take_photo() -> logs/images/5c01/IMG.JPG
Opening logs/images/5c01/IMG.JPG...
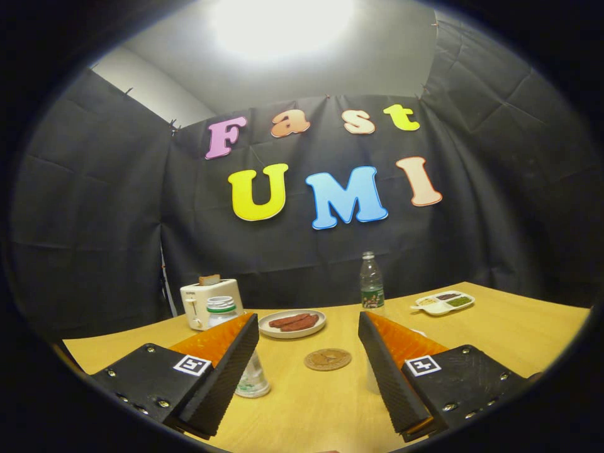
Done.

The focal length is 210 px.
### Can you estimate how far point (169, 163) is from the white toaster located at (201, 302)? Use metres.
Best guess: 0.998 m.

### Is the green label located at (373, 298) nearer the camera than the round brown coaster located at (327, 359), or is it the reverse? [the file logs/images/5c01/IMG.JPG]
The round brown coaster is in front.

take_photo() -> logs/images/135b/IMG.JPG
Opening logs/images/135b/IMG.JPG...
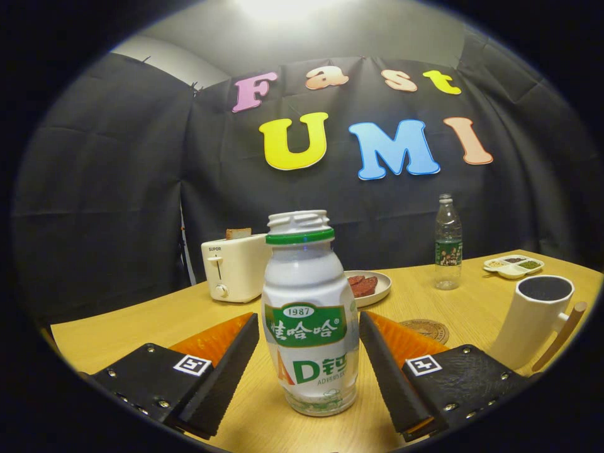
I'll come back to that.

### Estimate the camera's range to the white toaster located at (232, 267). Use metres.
0.385 m or so.

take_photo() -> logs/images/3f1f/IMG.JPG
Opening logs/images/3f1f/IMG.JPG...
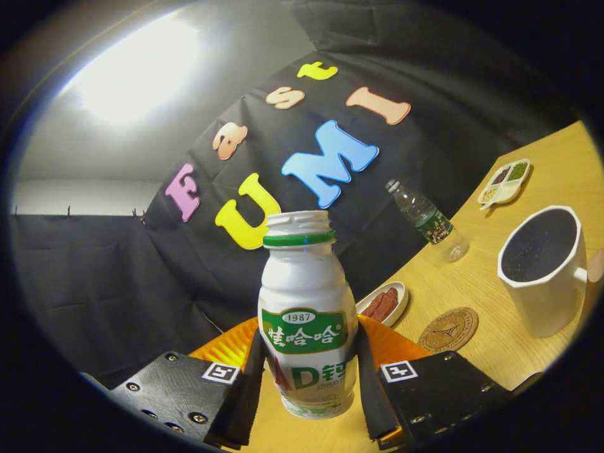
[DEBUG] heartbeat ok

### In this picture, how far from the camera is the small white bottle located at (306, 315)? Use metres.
The small white bottle located at (306, 315) sits about 0.086 m away.

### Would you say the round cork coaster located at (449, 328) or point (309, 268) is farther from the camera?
Probably the round cork coaster located at (449, 328).

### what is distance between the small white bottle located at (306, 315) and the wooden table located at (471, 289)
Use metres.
Just about 0.239 m.

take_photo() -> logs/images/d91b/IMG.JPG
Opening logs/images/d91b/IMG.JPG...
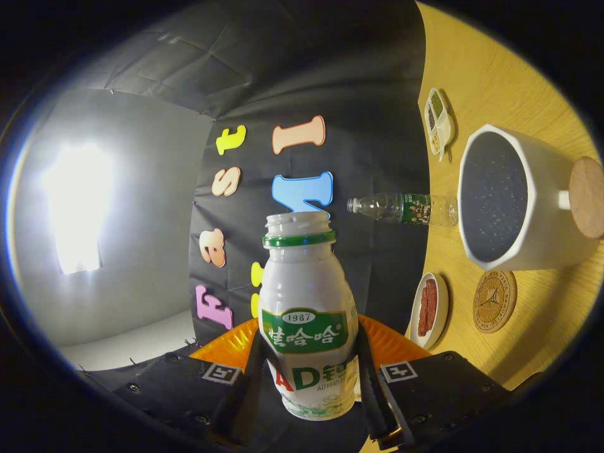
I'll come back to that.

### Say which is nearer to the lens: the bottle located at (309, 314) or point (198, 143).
The bottle located at (309, 314) is closer to the camera.

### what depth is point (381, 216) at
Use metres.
I'd say 0.332 m.

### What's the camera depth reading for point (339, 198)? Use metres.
It's roughly 0.769 m from the lens.

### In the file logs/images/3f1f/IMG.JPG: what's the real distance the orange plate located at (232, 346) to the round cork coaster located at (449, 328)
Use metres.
The distance is about 0.218 m.

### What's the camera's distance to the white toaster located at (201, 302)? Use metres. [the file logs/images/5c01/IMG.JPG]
Its depth is about 0.464 m.

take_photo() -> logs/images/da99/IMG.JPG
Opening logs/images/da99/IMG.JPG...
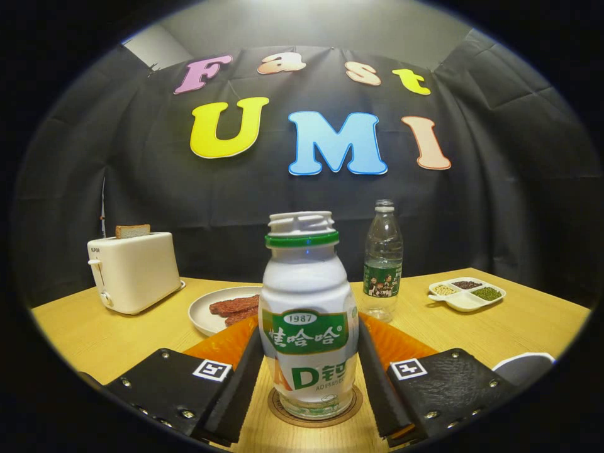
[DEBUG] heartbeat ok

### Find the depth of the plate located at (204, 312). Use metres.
That's 0.261 m.

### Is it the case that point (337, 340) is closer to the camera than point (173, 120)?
yep

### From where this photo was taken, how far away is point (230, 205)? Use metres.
About 0.613 m from the camera.

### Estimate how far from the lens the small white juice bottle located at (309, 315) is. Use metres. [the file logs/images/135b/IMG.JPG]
Looks like 0.100 m.

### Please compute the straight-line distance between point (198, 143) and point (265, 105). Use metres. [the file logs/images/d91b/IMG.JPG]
It comes to 0.708 m.

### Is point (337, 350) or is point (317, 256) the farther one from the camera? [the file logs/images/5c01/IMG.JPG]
I think point (317, 256).

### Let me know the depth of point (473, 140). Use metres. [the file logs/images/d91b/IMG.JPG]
0.075 m or so.

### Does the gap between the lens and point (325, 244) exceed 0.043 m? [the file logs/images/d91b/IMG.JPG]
yep

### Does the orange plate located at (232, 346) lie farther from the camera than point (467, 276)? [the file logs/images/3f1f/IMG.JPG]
nope

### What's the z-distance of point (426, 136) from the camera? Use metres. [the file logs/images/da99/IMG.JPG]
About 0.673 m.

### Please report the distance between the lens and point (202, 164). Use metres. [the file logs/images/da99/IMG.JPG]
The depth is 0.613 m.

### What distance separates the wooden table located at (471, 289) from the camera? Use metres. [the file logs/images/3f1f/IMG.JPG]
0.183 m or so.

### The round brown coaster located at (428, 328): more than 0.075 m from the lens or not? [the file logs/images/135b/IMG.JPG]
yep

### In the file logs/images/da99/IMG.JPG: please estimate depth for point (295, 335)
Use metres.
Its depth is about 0.091 m.

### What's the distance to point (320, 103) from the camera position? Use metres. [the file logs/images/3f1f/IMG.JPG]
Around 0.841 m.

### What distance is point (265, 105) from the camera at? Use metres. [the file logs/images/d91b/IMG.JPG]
I'd say 0.910 m.

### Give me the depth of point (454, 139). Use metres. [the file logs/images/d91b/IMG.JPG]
Approximately 0.266 m.

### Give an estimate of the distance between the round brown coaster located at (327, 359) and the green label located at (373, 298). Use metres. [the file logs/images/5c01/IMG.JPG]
They're about 0.203 m apart.

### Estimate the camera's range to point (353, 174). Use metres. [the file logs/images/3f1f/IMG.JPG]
Roughly 0.747 m.

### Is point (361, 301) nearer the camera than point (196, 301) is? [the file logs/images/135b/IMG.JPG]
yep

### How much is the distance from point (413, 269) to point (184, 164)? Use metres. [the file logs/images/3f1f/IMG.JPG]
Roughly 1.329 m.

